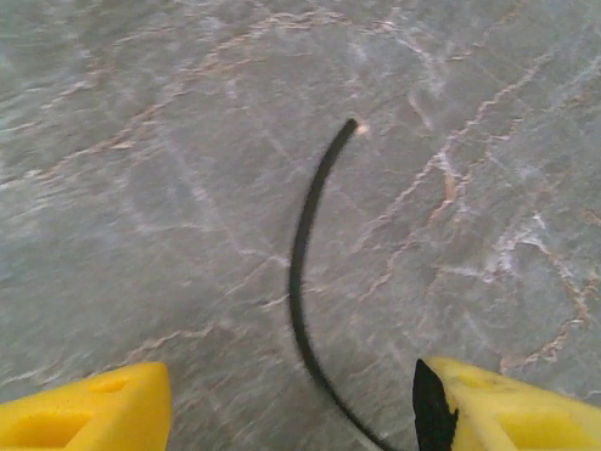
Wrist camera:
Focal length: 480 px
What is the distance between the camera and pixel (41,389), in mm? 103 millimetres.
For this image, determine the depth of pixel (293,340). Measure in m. 0.116 metres.
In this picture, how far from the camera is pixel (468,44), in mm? 147 millimetres.
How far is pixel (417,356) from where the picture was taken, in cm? 12.2 centimetres.
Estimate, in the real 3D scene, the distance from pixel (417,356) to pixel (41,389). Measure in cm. 8.8 centimetres.
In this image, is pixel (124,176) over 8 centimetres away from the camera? Yes.
